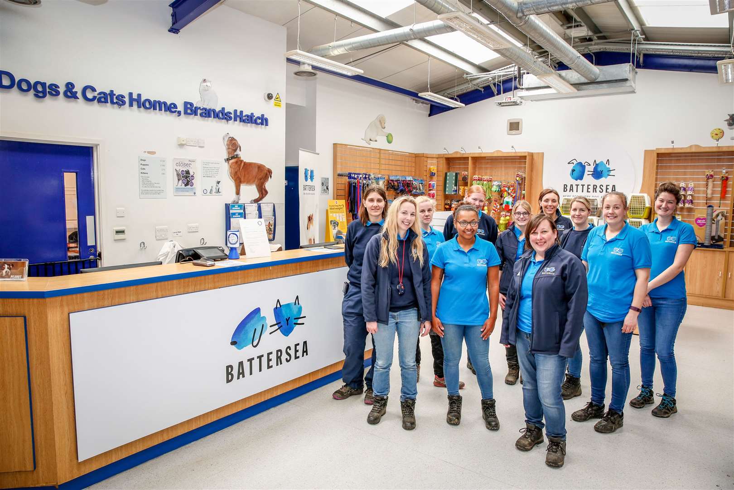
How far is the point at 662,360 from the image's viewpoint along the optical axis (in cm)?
340

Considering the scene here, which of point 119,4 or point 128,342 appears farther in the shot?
point 119,4

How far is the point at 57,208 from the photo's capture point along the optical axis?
466 centimetres

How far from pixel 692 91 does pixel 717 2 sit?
450cm

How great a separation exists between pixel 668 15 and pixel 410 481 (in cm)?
667

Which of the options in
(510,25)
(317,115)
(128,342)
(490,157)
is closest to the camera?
(128,342)

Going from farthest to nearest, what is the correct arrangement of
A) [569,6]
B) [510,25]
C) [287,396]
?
1. [510,25]
2. [569,6]
3. [287,396]

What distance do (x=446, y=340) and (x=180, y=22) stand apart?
15.2 feet

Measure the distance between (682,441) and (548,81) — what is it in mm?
5102

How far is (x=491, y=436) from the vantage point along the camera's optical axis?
10.3 ft

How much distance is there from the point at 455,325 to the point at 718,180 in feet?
22.2

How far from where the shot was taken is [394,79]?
895cm

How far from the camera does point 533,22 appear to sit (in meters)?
5.06

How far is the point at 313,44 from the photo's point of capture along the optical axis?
7.32 meters

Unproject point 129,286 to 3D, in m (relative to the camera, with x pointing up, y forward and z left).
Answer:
(-0.24, 2.61, 1.34)

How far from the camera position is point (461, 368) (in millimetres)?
4441

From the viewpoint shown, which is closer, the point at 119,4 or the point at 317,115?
the point at 119,4

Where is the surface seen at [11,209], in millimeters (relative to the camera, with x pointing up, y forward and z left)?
(332, 4367, 3359)

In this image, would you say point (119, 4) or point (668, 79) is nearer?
point (119, 4)

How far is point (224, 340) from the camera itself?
122 inches

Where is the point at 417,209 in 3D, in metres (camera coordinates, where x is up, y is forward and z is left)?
(0.27, 3.53, -0.39)

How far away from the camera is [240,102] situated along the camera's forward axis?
20.3ft

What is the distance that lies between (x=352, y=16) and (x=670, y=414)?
17.9 ft
